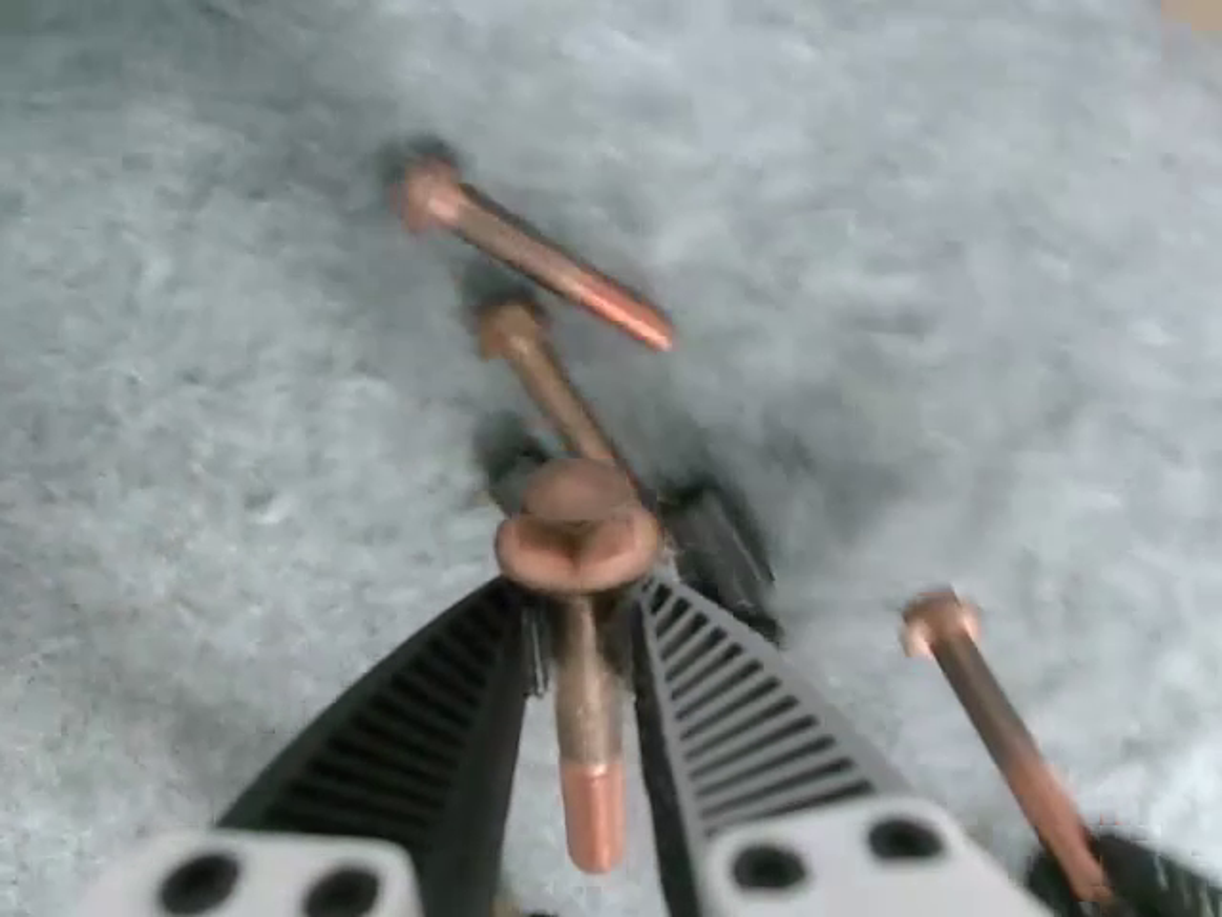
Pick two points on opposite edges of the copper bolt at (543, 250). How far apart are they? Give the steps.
Actual span ≈ 6.4 cm
Endpoints: (403, 183), (642, 298)
Apparent span = sqrt((642 - 403)^2 + (298 - 183)^2) = 265 px
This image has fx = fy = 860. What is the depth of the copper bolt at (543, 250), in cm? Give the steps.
Distance = focal length * actual span / apparent span = 860 * 6.4 / 265 = 20.8 cm
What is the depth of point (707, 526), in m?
0.233
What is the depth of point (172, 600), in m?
0.249
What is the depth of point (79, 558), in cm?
24.6
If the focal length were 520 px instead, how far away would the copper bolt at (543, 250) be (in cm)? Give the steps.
Distance = focal length * actual span / apparent span = 520 * 6.4 / 265 = 12.6 cm
